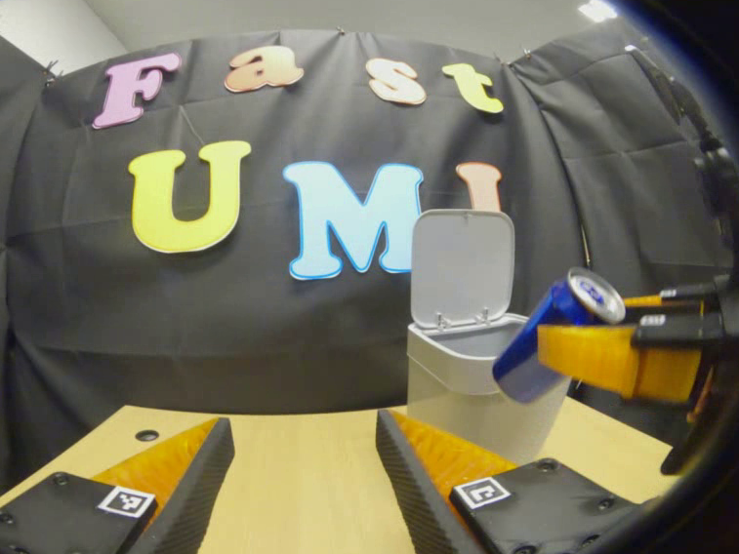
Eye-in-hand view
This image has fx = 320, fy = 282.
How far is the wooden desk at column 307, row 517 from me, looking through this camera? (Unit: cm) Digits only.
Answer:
33.8
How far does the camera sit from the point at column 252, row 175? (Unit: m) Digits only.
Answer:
0.702
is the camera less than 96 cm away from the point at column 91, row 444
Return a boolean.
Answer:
true
